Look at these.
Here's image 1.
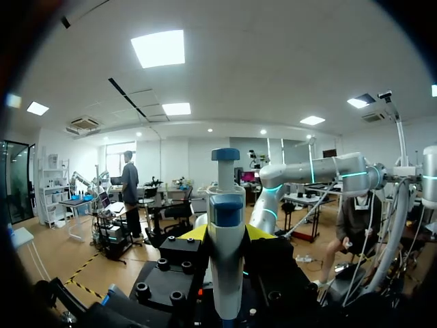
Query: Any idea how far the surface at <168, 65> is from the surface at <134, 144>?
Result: about 428 cm
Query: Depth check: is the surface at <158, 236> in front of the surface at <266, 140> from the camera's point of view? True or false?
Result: true
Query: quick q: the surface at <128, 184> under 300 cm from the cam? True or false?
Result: true
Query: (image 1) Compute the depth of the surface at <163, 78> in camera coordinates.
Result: about 169 cm
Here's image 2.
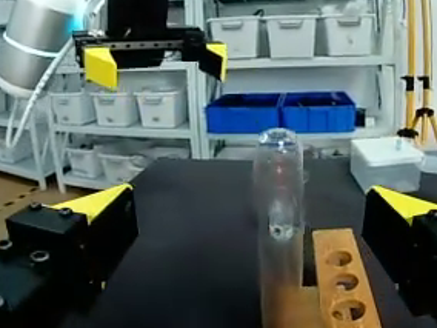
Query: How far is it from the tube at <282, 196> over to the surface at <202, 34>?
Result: about 24 cm
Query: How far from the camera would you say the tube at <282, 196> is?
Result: about 12 cm
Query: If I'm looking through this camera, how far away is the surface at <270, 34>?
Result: about 160 cm
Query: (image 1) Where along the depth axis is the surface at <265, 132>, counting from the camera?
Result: about 485 cm
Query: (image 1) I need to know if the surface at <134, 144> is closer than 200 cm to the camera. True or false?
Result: false
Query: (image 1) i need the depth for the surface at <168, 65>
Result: about 144 cm
